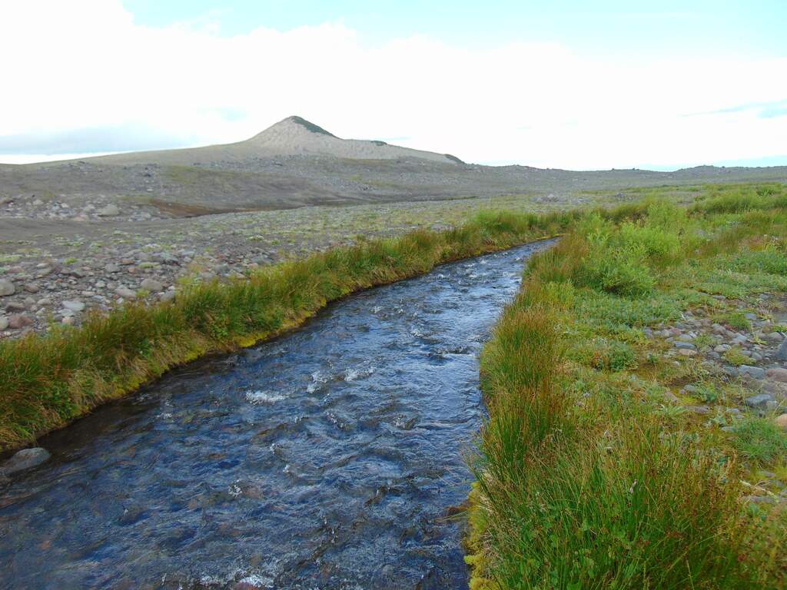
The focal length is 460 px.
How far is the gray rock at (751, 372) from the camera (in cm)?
548.8
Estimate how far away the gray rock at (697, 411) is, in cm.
477.3
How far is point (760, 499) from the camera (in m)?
3.22
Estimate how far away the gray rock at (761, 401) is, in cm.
477.7
